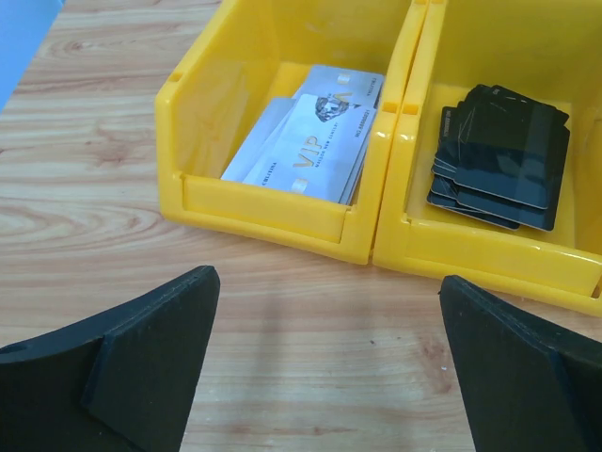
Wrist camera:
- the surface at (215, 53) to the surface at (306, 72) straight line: 10.1 centimeters
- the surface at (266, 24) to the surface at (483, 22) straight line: 14.4 centimeters
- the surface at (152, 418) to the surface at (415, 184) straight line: 19.7 centimeters
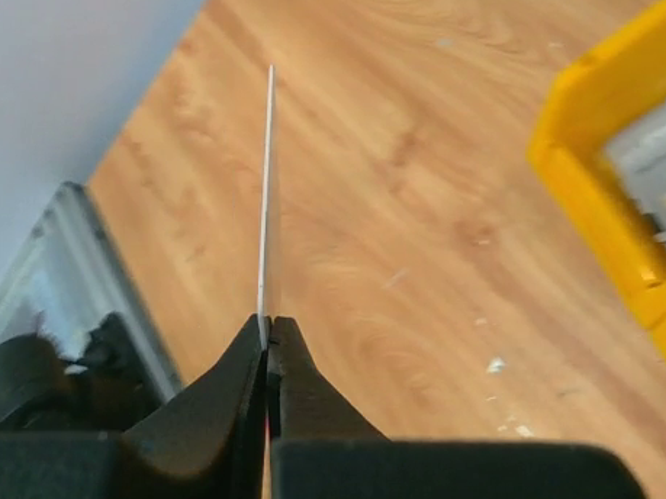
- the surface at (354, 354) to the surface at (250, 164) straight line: 20.4 centimeters
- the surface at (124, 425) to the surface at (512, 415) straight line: 33.2 centimeters
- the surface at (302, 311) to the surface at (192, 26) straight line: 34.8 centimeters
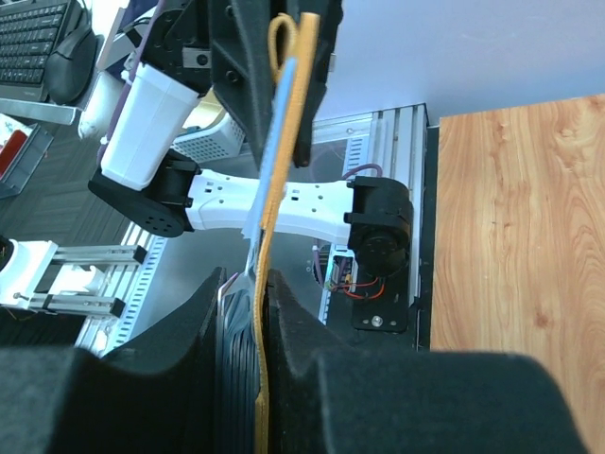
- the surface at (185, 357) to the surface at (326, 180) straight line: 65.1 centimeters
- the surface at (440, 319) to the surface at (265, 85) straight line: 43.8 centimeters
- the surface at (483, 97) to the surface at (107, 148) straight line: 58.4 centimeters
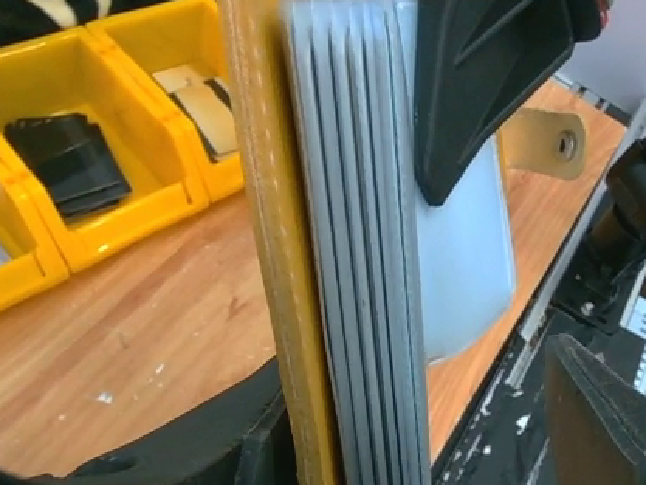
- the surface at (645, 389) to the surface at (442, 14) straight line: 53.0 centimeters
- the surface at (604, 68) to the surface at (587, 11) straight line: 75.5 centimeters
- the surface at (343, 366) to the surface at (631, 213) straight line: 54.3 centimeters
